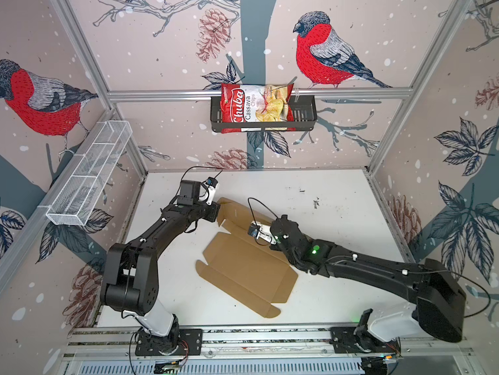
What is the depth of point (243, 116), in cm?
89.2
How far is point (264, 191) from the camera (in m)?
1.189
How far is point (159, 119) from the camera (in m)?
1.061
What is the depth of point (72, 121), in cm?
79.2
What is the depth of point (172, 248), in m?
0.959
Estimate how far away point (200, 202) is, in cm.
81.1
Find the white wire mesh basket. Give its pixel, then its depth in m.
(76, 204), 0.710 m
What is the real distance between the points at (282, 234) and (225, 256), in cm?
40.5
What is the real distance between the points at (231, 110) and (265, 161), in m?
0.413
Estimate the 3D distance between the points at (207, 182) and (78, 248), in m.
0.487
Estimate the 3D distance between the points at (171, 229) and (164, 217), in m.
0.039
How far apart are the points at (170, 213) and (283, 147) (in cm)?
73.2
